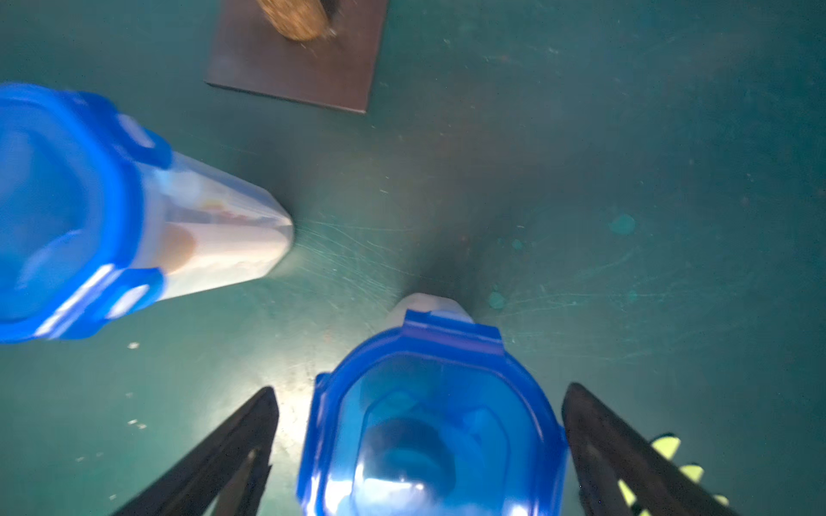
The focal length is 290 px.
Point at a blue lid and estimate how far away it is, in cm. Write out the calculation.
Pixel: (434, 431)
Edges: (310, 413), (553, 413)
Size in pixels = 553 - 310 = 243 px
Real size ≈ 7.9 cm
Distance from the camera = focal length · real size / size in pixels = 290 · 7.9 / 243 = 9.4 cm
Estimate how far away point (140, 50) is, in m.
0.256
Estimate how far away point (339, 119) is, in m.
0.248
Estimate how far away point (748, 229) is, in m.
0.238
